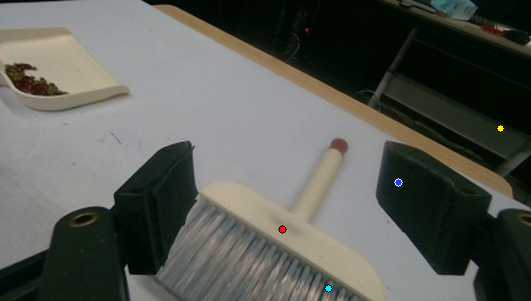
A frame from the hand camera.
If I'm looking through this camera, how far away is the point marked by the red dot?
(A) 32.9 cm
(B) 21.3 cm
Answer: B
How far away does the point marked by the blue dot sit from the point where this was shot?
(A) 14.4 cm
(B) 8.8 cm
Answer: B
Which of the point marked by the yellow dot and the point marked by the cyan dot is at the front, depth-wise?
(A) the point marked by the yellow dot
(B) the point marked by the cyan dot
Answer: B
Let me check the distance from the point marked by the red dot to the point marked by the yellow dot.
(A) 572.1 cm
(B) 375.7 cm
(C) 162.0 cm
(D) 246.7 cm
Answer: C
